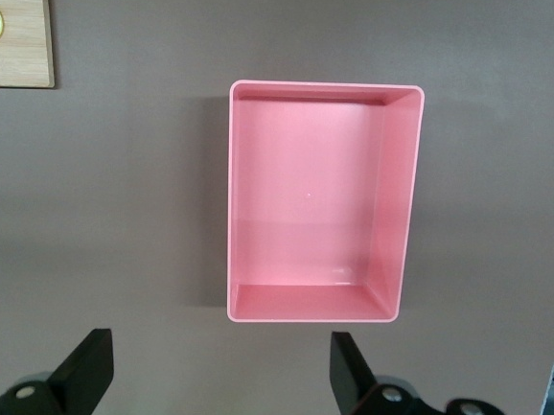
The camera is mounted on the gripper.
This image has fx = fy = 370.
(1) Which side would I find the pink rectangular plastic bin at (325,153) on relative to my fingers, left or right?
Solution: Right
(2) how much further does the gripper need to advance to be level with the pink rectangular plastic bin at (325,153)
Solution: 41.5 cm
